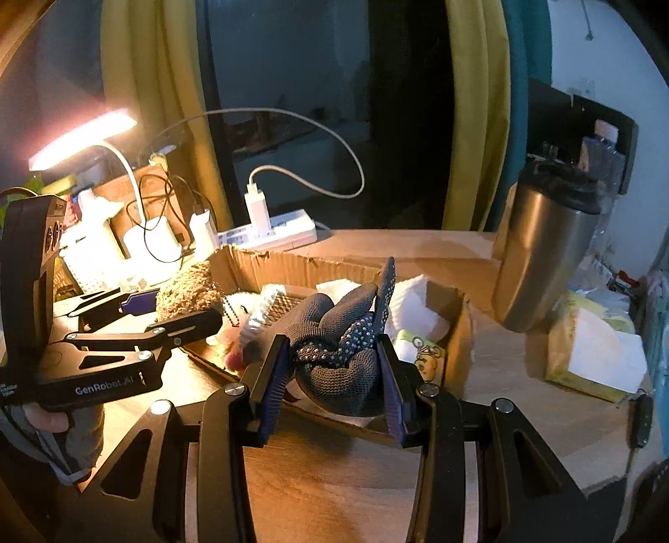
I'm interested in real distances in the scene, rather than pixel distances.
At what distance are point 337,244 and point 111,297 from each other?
0.304 metres

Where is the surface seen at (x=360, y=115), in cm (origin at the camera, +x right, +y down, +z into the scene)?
(8.6, -46.2, 64.5)

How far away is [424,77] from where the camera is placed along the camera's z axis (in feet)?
1.895

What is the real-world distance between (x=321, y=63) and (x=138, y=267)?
26.13 inches

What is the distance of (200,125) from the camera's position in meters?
0.377

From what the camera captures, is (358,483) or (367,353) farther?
(358,483)

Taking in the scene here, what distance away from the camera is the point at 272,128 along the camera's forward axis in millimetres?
565

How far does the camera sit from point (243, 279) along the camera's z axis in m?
0.302

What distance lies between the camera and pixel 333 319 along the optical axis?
0.380 feet

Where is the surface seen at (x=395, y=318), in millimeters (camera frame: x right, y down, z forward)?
(51, 36, 197)

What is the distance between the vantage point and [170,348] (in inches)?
4.93

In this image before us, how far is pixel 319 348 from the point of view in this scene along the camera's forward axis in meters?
0.109

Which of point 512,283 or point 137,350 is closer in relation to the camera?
point 137,350

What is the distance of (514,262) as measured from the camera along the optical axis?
19.5cm

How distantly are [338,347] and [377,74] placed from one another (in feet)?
2.558

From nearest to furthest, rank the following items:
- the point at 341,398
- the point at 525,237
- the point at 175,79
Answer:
1. the point at 341,398
2. the point at 525,237
3. the point at 175,79

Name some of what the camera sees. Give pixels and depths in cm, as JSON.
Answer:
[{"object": "bear", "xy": [187, 289], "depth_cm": 16.4}, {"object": "crumpled dark knit glove", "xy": [339, 346], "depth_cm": 10.9}]

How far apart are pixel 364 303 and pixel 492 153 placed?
2.651ft
